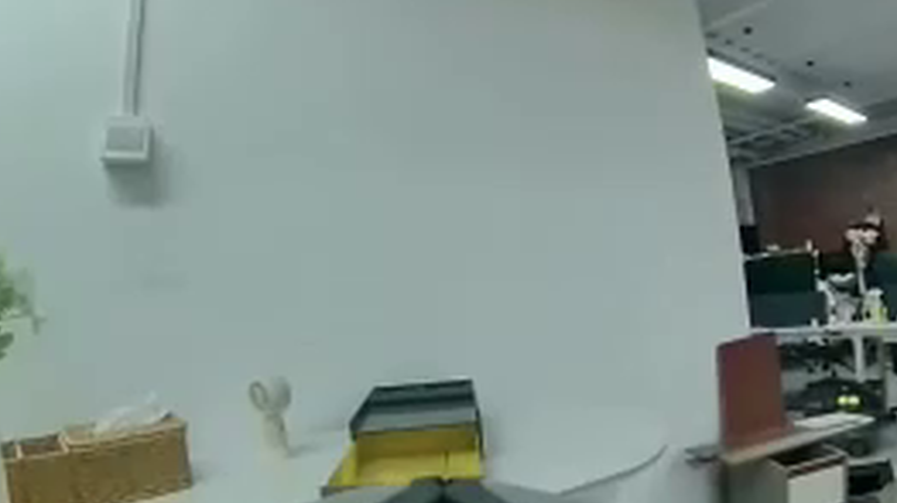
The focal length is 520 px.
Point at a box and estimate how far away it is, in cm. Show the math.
Position in the image: (415, 432)
Edge pixels: (349, 439), (479, 427)
Size in pixels = √((479 - 349)² + (439 - 427)²) = 131 px
Actual size ≈ 20.6 cm
Depth = focal length · actual size / size in pixels = 520 · 20.6 / 131 = 81.8 cm
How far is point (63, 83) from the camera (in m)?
0.855
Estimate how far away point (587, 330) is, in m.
1.410
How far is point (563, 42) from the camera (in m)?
1.529
